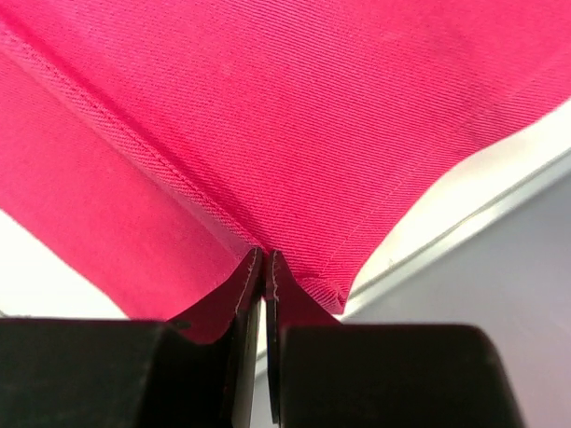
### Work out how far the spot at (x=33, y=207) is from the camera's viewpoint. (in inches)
7.1in

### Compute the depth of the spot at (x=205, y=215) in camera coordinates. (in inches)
6.2in

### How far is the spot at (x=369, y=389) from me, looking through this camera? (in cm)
3.0cm

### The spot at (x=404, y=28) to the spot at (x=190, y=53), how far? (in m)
0.093m

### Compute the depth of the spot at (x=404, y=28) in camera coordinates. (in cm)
16.0cm

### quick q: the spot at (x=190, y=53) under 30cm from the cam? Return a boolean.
true

